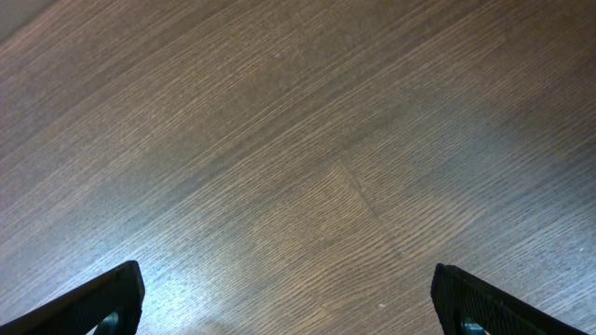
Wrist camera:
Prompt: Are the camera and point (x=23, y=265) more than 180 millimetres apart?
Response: yes

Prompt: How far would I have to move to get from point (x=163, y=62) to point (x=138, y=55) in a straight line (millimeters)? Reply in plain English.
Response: distance from point (x=163, y=62) to point (x=138, y=55) is roughly 27 millimetres

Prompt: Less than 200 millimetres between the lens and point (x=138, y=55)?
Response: no

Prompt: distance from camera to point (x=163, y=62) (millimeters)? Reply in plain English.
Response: The distance between the camera and point (x=163, y=62) comes out to 279 millimetres.

